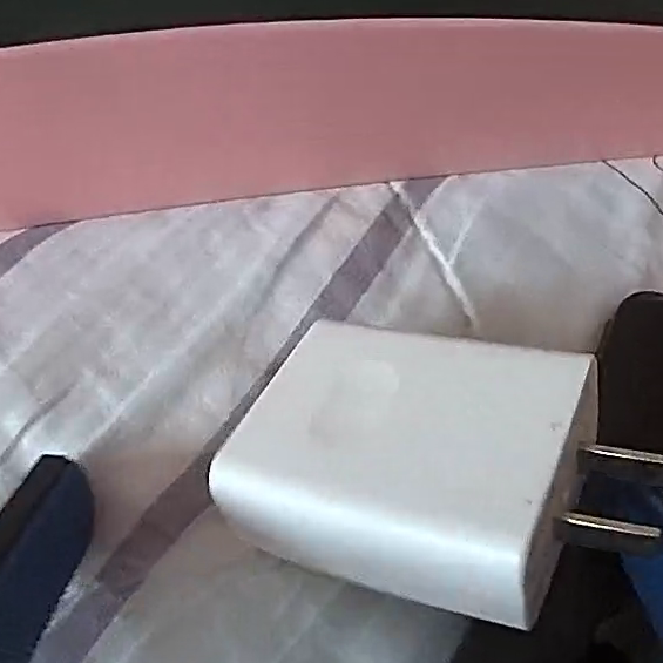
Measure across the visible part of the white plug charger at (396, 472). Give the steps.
Actual size ~ 3.9 cm
Edges: (364, 587), (434, 336)
Size in the image = sqrt((434 - 364)**2 + (587 - 336)**2) = 261 px
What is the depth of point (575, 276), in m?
0.16
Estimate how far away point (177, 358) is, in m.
0.13
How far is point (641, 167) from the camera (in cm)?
19.1
